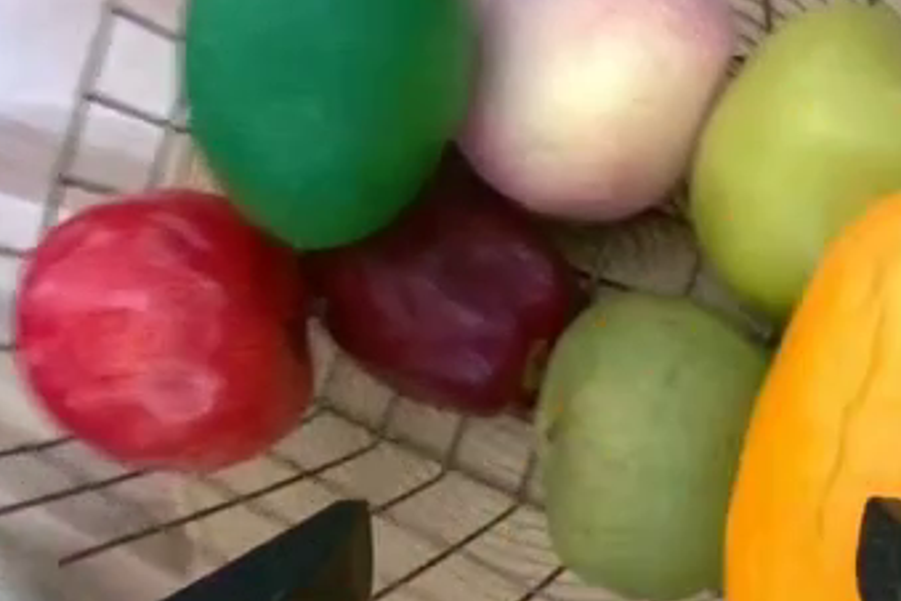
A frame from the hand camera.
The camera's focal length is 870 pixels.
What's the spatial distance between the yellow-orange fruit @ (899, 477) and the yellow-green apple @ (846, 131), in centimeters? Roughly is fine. 8 centimeters
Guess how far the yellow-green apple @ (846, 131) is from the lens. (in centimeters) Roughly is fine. 18 centimeters
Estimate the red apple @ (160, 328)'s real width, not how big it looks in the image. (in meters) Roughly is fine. 0.07 meters
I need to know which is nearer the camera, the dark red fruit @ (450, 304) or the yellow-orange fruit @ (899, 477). The yellow-orange fruit
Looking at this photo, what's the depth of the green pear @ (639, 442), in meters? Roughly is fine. 0.20 meters
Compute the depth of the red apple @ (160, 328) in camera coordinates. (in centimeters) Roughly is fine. 21 centimeters
